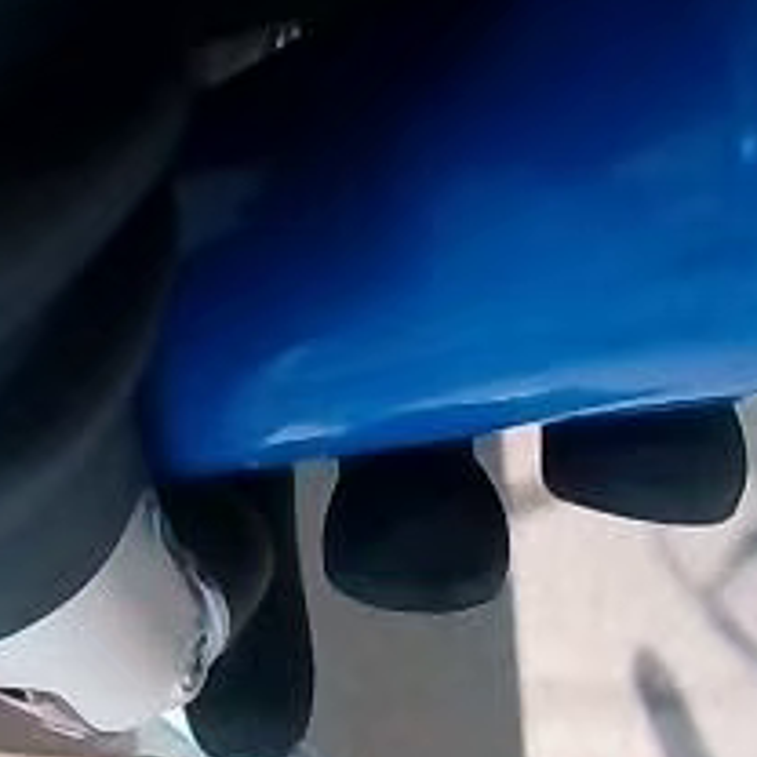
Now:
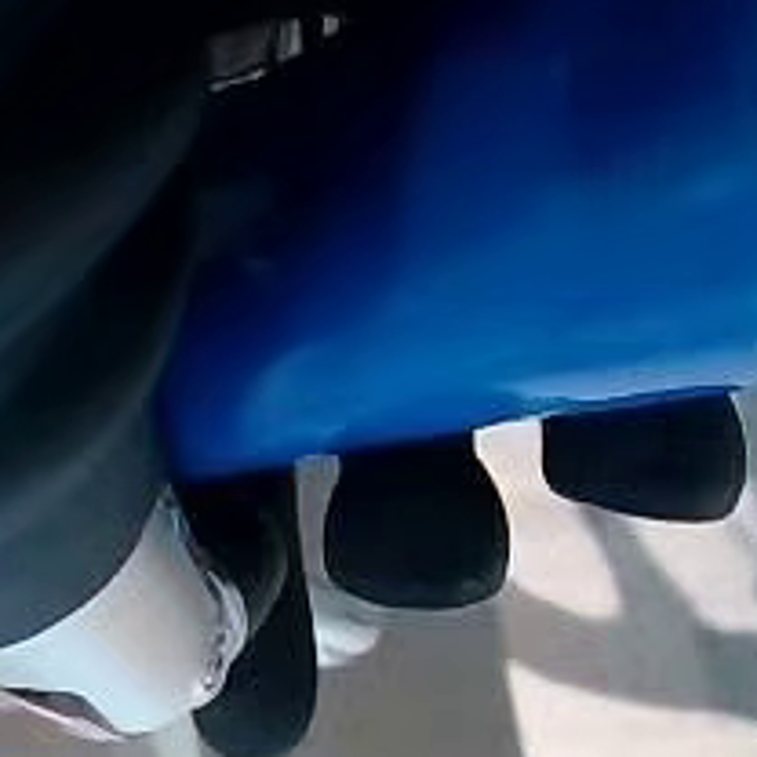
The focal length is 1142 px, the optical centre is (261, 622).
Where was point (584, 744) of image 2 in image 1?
out of view
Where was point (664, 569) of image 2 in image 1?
out of view
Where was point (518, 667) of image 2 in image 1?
out of view
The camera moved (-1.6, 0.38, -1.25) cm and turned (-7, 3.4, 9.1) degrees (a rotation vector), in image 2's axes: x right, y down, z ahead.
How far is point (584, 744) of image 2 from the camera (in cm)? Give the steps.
In image 1: out of view, so can't triangulate
Depth by eye: about 62.8 cm
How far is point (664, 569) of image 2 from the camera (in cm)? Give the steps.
In image 1: out of view, so can't triangulate
Depth by eye: about 57.7 cm
